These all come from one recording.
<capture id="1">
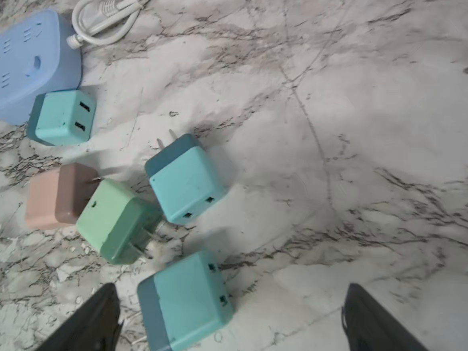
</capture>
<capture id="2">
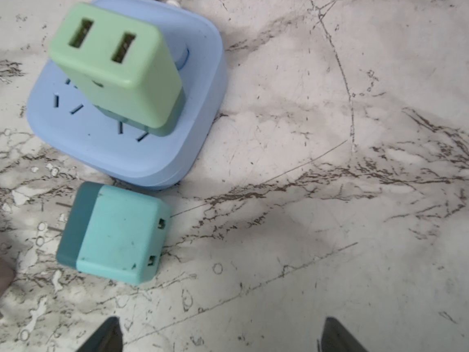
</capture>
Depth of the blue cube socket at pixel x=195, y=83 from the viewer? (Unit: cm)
14.6 cm.
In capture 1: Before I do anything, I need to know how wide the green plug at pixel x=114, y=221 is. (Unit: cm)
5.0 cm.
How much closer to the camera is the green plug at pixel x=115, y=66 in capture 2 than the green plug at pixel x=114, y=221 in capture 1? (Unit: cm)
8.2 cm.
